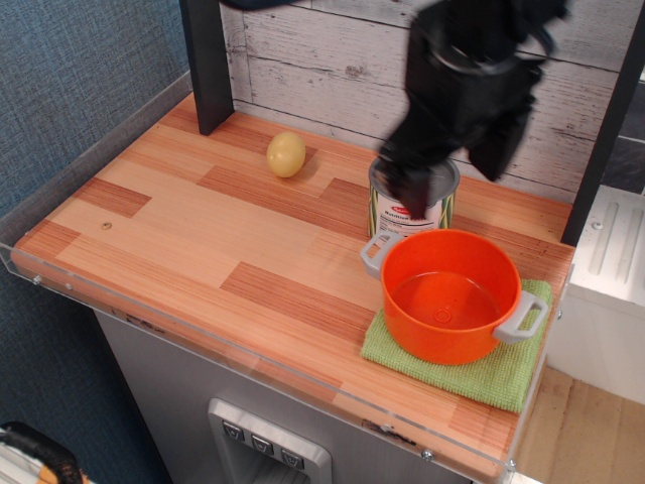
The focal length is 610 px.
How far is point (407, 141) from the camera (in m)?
0.32
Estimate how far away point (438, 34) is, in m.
0.29
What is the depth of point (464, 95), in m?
0.30
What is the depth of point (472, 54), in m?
0.28
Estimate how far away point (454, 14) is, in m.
0.28
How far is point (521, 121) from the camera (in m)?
0.34
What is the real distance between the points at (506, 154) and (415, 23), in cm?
10.3
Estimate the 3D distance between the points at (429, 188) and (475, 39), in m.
0.09
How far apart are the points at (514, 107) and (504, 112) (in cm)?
0.6
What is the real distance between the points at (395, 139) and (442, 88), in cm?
3.4
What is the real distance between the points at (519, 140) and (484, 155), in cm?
2.7
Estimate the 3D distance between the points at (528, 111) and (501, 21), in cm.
9.0
